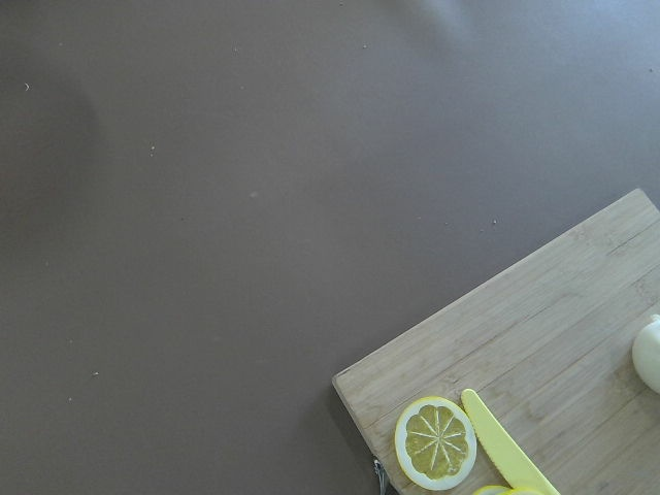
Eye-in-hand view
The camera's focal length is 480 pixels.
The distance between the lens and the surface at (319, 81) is 44.9 cm.
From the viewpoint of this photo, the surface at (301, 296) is 37.2 cm away.
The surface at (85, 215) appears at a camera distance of 37.2 cm.
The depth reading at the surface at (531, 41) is 50.5 cm.
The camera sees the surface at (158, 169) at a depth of 39.5 cm.
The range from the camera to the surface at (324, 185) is 41.1 cm.
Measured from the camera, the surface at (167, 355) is 34.4 cm away.
